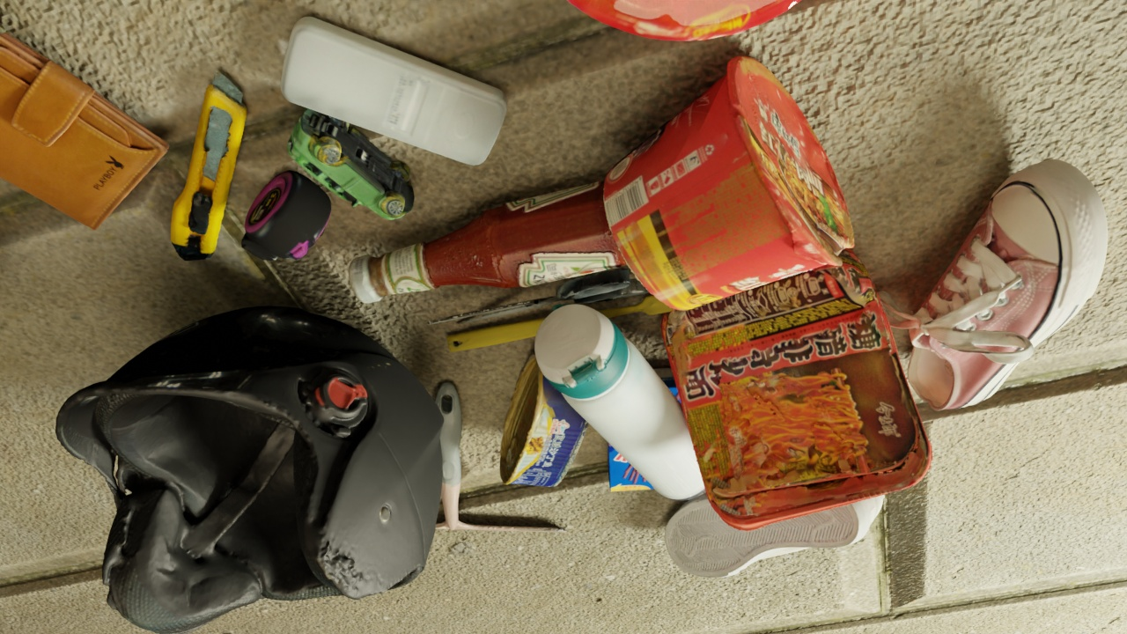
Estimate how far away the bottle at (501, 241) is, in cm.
57.0
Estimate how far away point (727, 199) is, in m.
0.45
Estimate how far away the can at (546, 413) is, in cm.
70.1
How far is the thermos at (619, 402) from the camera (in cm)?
63.1
